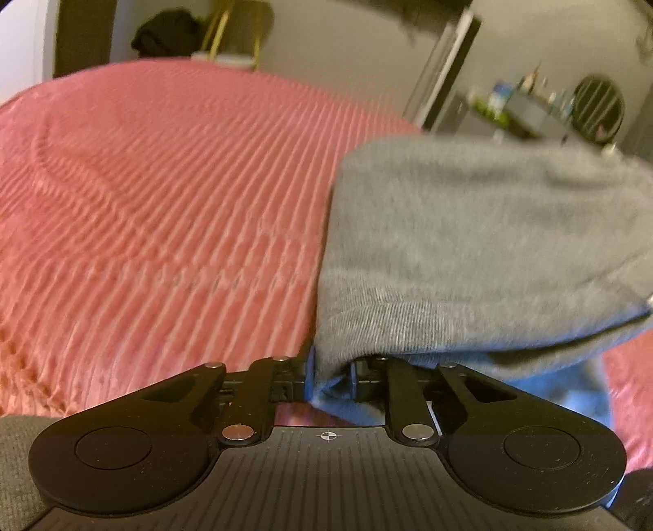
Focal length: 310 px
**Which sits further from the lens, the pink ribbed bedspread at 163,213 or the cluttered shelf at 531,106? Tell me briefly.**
Farther: the cluttered shelf

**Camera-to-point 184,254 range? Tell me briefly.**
I'd say 18.5 centimeters.

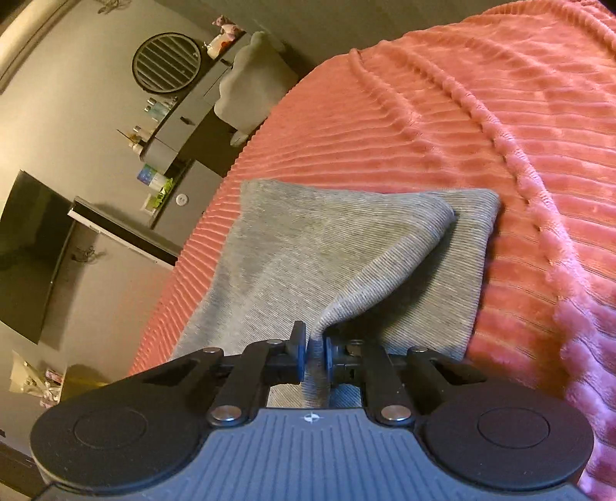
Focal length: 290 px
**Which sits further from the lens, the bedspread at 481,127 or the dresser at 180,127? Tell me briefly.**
Farther: the dresser

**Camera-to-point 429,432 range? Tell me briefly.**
I'd say 4.8 centimeters.

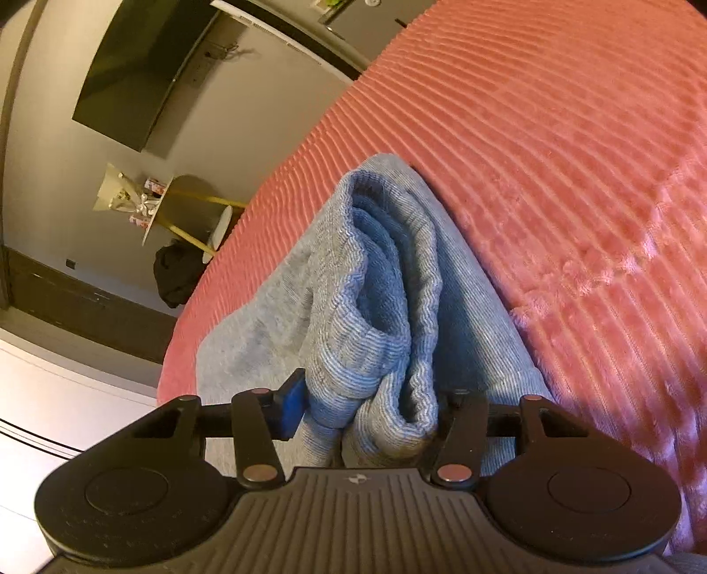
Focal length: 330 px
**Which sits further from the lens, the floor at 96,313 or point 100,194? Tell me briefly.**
Farther: the floor at 96,313

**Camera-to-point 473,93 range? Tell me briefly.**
I'd say 24.6 centimeters.

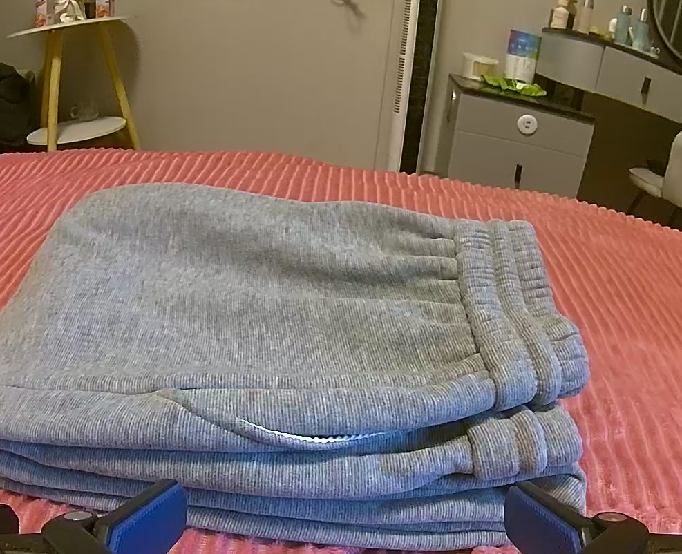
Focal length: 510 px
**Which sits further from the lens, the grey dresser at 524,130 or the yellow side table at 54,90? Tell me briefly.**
Farther: the yellow side table

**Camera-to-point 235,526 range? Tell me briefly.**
I'd say 16.9 centimeters.

